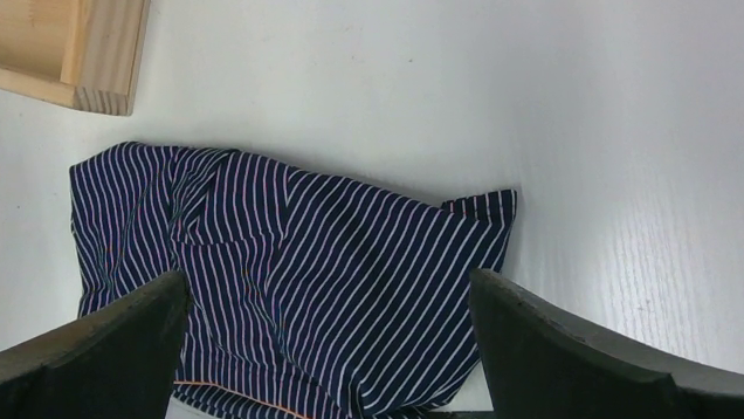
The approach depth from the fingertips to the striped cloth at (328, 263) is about 8.4 cm.
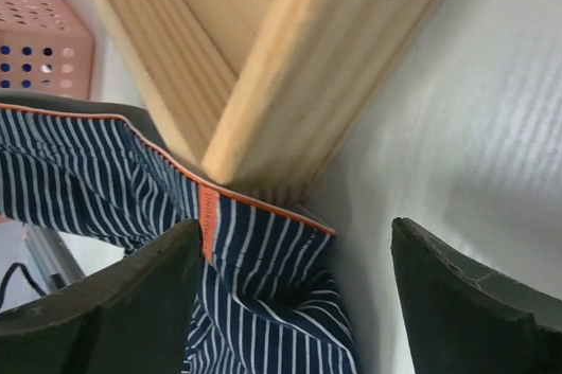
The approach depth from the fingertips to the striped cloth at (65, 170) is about 9.2 cm.
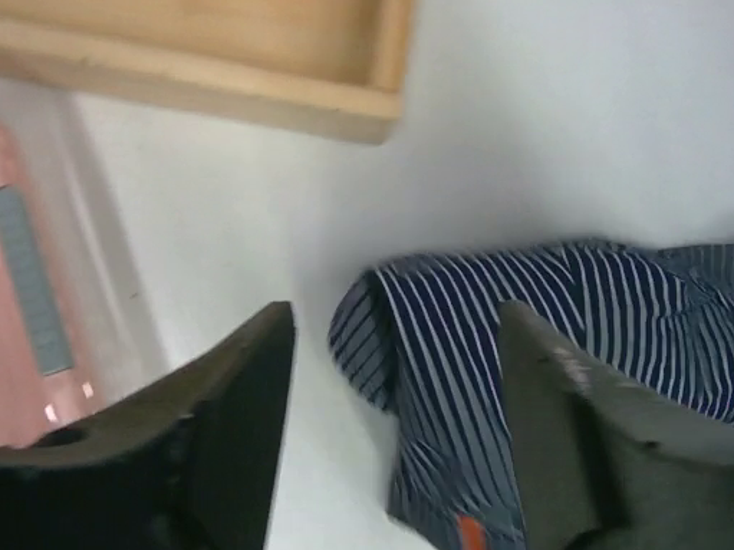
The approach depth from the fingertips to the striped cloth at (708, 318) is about 9.9 cm.
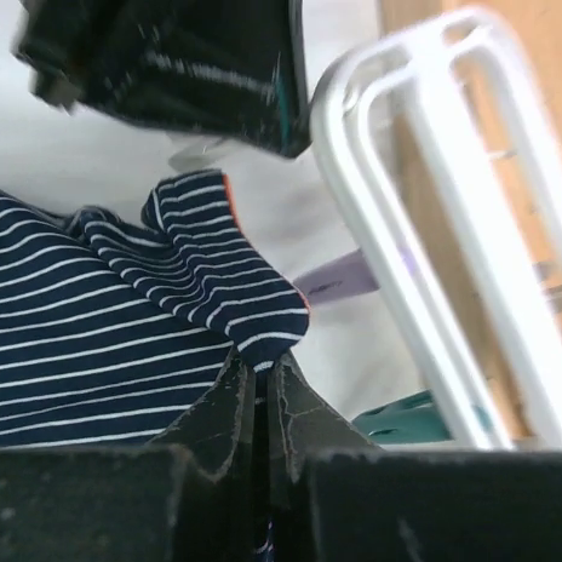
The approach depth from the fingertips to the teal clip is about 1.8 cm.
